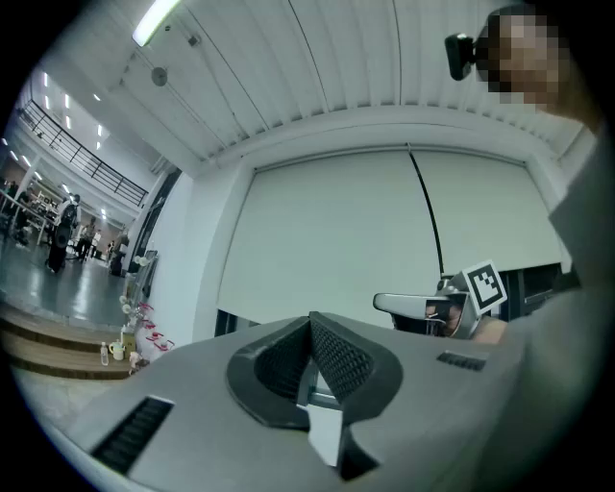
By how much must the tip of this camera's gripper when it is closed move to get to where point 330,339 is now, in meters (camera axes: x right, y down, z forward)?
(0.007, 0.004, -0.032)

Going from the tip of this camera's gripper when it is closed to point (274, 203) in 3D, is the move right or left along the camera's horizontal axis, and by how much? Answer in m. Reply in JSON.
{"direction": "left", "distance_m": 0.290}

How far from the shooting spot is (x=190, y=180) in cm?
186.5

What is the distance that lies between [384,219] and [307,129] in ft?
3.260

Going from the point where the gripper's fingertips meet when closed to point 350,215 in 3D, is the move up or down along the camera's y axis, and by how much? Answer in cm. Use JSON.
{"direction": "up", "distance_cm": 24.9}

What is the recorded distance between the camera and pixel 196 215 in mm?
1355

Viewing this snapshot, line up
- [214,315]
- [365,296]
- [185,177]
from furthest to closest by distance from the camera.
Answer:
1. [185,177]
2. [214,315]
3. [365,296]

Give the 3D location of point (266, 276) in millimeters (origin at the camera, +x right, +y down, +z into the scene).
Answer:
(-289, 233, 1029)

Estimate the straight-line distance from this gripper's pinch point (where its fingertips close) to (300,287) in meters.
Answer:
0.832

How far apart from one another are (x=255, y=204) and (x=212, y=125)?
111.3cm

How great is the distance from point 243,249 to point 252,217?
30.8 centimetres

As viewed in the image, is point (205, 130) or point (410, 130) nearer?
point (410, 130)

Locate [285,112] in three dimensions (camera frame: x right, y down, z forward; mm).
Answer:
(-192, -1259, 1093)

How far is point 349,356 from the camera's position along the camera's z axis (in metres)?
0.062

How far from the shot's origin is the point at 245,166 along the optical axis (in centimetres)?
139.2

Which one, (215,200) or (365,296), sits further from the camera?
(215,200)

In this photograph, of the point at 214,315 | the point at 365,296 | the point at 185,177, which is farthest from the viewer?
the point at 185,177

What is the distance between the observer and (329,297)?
2.715ft

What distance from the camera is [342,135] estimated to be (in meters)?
1.033

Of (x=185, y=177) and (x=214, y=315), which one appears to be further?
(x=185, y=177)

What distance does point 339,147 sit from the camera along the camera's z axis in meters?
1.130

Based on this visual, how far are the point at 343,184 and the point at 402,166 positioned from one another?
492 millimetres

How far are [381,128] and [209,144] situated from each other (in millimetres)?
1943

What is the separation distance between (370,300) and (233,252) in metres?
1.160

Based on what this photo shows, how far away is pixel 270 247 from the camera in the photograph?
1099 mm

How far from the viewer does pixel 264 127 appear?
48.91 inches

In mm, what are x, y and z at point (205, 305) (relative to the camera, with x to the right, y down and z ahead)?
(-817, 492, 986)
